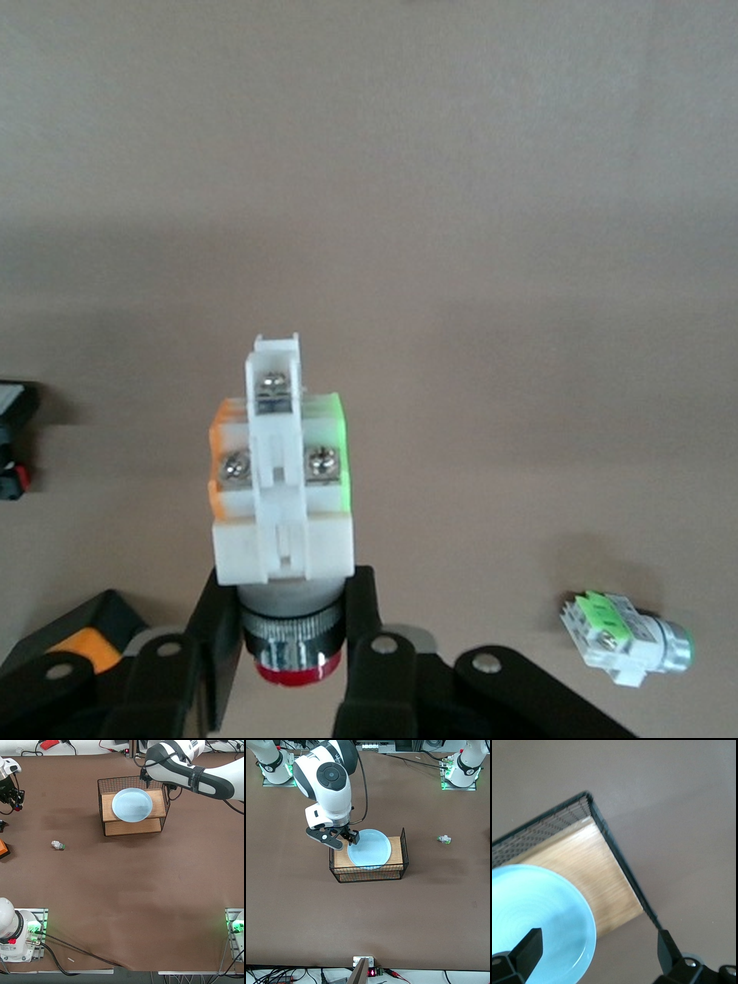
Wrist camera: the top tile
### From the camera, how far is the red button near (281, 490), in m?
Its depth is about 0.126 meters.

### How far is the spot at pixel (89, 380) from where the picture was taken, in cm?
It's 28.4 centimeters away.

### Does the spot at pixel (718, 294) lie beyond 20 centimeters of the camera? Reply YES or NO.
YES

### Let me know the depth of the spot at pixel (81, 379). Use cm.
Depth: 28.4 centimeters.

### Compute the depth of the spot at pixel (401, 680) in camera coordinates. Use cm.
Roughly 10.6 centimeters.

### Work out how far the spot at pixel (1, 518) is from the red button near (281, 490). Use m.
Around 0.259 meters.

